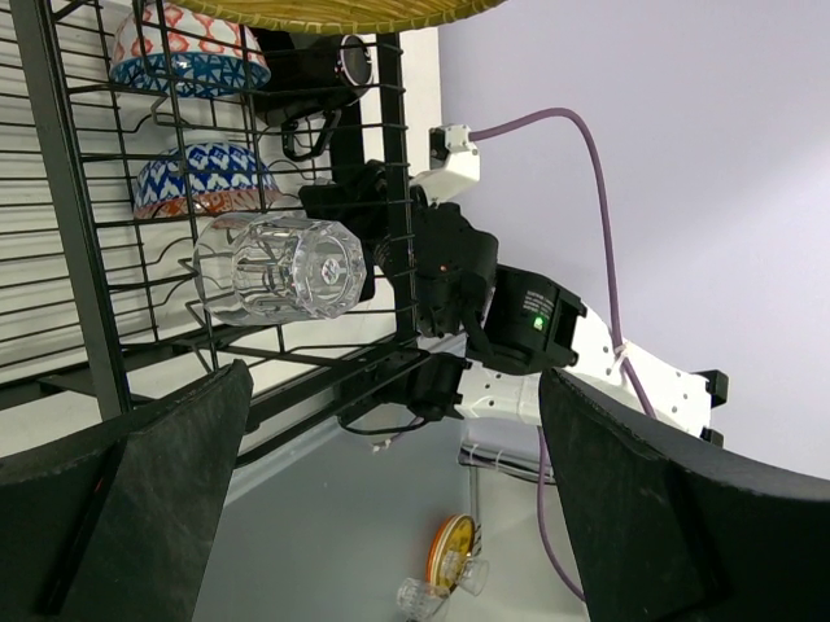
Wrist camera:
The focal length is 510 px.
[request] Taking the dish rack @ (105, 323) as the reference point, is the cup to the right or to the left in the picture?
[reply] right
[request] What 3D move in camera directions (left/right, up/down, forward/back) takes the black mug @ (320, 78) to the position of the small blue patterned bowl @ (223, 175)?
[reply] left by 57 mm, down by 110 mm, back by 80 mm
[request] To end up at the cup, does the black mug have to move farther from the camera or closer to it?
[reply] closer
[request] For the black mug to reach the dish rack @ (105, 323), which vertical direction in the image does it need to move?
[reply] down
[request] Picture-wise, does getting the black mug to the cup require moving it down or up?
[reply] down
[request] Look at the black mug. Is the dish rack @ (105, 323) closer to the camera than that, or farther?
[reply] closer
